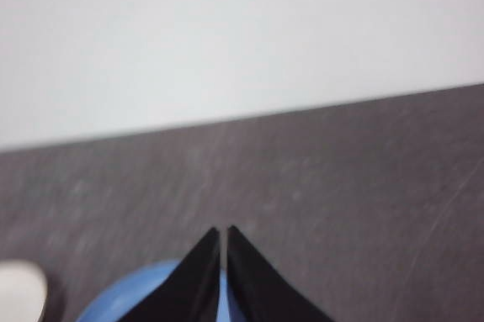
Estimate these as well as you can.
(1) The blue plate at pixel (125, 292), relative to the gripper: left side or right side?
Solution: Left
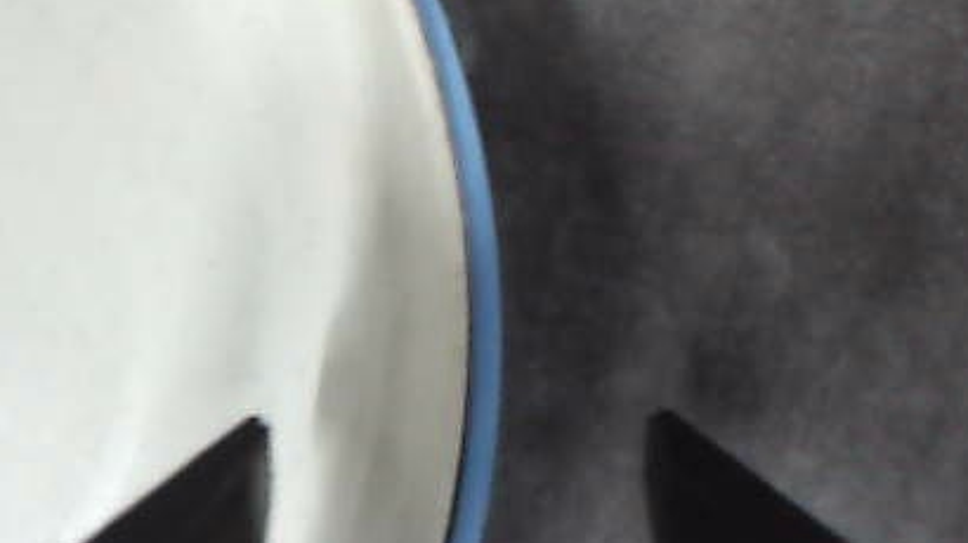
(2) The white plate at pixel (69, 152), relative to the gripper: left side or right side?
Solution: Left
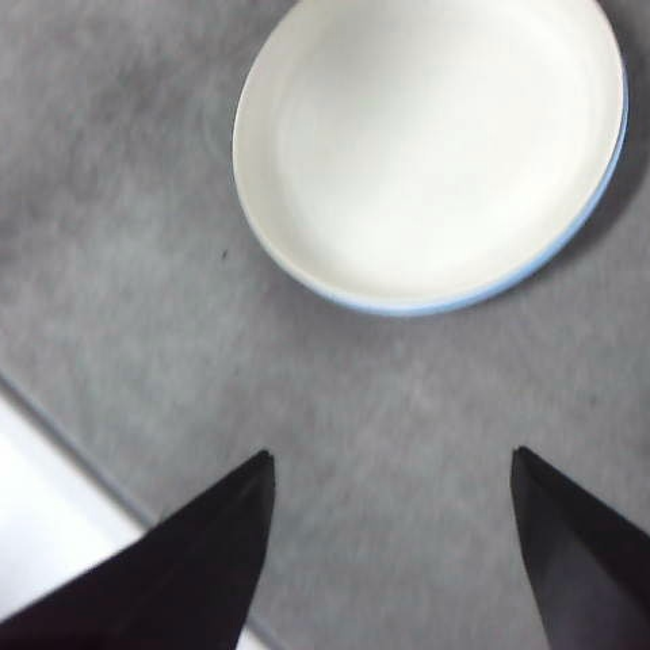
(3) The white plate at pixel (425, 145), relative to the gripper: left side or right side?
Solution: Right
